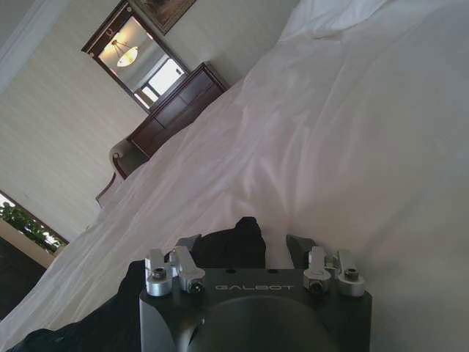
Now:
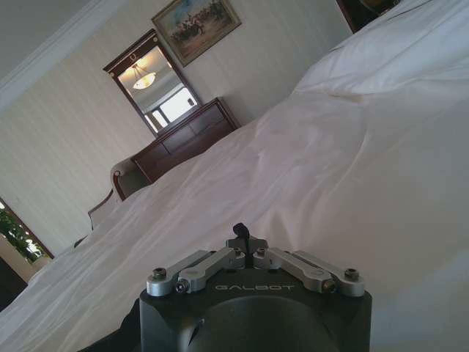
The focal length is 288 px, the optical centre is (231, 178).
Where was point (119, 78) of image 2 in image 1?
[100, 57]
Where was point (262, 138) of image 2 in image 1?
[246, 93]
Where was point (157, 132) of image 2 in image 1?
[149, 108]
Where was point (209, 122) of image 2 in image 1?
[200, 90]
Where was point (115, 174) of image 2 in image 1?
[114, 156]
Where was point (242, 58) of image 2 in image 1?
[223, 16]
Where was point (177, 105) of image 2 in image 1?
[166, 77]
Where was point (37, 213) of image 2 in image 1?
[47, 206]
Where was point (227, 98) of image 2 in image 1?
[214, 62]
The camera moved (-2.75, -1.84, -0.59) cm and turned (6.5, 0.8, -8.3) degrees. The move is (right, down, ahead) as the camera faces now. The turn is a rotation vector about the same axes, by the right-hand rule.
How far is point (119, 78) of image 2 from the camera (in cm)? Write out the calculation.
Same point in image 1: (100, 57)
Lens distortion: small
Corrected for the turn = (100, 57) rotated by (-6.5, -0.8, 8.3) degrees = (117, 76)
Parallax in x = 117 - 119 = -2 px, too small to triangulate
Depth by eye ~ 327.9 cm
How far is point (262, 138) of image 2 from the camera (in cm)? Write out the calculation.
Same point in image 1: (246, 93)
Lens distortion: small
Corrected for the turn = (246, 93) rotated by (-6.5, -0.8, 8.3) degrees = (251, 130)
Parallax in x = 251 - 262 = -11 px
Pixels from centre = 251 - 231 = 20 px
Depth = (focal length * move right - pixels from centre * move ahead) / parallax = (288 * (-2.75) - 20 * (-0.59)) / (-11) = (-792 - (-11.8)) / (-11) = -780.2 / (-11) = 70.9 cm
